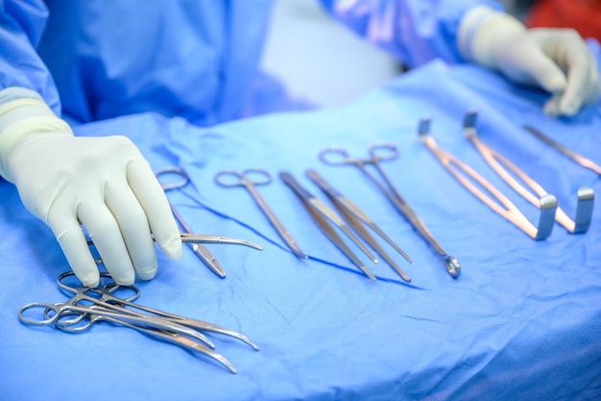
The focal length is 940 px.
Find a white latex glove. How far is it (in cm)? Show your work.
Pixel: (532, 57)
Edges: (461, 22), (599, 91)
Size in the image = √((599 − 461)² + (91 − 22)²) = 154 px
Physical size ≈ 16.8 cm
Distance from the camera = focal length × physical size ÷ size in the image = 940 × 16.8 ÷ 154 = 102.5 cm
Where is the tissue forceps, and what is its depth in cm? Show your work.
Pixel: (390, 191)
Edges: (336, 147), (460, 273)
Size in the image = √((460 − 336)² + (273 − 147)²) = 177 px
Physical size ≈ 17.0 cm
Distance from the camera = focal length × physical size ÷ size in the image = 940 × 17.0 ÷ 177 = 90.3 cm
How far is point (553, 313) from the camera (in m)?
0.72
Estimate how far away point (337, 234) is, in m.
0.80
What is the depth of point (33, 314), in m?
0.69
